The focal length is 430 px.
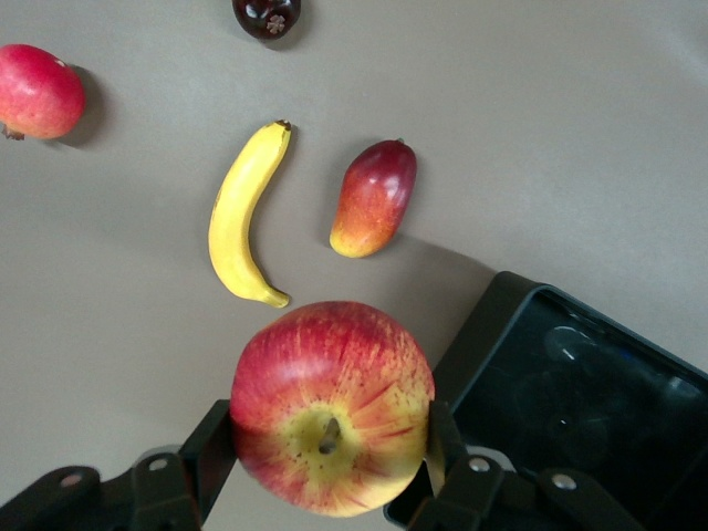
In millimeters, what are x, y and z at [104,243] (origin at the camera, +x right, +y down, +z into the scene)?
(-279, -29, 470)

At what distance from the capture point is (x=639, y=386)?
49.0cm

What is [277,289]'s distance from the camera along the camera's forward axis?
0.476 metres

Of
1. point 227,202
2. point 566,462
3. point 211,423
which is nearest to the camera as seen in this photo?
point 211,423

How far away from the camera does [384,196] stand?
393 mm

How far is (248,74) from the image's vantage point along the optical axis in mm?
427

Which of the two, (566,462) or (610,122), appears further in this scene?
(566,462)

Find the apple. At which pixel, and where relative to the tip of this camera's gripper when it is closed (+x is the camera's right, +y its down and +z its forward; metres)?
(332, 405), offset (0.003, -0.021, -0.035)

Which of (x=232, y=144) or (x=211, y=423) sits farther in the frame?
(x=232, y=144)

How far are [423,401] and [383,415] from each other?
0.63 inches

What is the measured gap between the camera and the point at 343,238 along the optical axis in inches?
16.37

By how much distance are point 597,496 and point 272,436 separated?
8.9 centimetres

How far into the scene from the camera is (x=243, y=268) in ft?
1.442

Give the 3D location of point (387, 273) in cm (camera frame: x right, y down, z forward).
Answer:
(3.3, 0.4, 46.9)

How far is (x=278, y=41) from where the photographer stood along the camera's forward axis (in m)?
0.419

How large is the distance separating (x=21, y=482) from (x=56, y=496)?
61.5cm

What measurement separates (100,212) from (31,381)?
0.756ft

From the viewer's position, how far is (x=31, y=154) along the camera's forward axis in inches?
17.71
